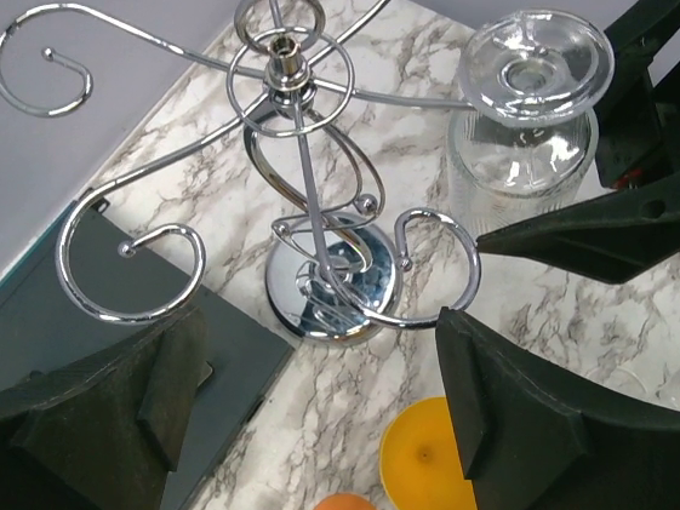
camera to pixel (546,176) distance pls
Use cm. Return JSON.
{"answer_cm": 20.9}
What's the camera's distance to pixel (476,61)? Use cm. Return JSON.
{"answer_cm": 18.9}
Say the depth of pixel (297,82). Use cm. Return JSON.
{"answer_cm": 20.7}
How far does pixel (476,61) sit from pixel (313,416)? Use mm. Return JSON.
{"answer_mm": 376}
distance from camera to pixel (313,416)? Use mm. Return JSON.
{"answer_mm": 469}
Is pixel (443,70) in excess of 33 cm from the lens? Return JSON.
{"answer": true}
